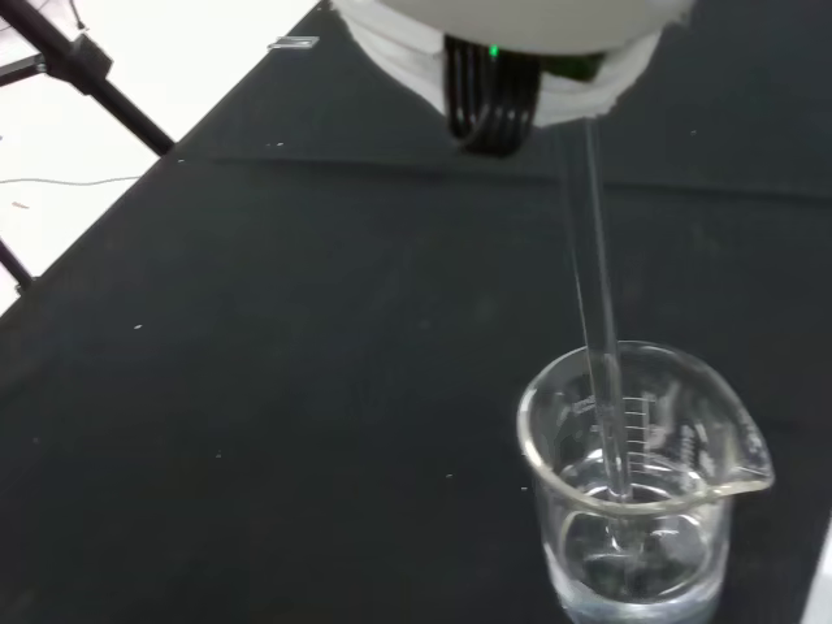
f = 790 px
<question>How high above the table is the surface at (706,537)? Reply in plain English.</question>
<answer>Its height is 2.2 inches.</answer>
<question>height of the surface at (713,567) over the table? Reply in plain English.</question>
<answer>It's 1.6 inches up.</answer>
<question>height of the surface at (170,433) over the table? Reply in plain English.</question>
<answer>Its height is 0.0 inches.</answer>
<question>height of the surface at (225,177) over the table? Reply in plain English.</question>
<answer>It's 0.0 inches up.</answer>
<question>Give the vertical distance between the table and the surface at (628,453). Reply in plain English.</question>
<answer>Its height is 1.8 inches.</answer>
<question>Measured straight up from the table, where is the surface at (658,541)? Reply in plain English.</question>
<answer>Its height is 2.3 inches.</answer>
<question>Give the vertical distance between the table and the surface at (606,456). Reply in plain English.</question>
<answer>It's 1.9 inches up.</answer>
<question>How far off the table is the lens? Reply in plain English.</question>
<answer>It's 12.1 inches up.</answer>
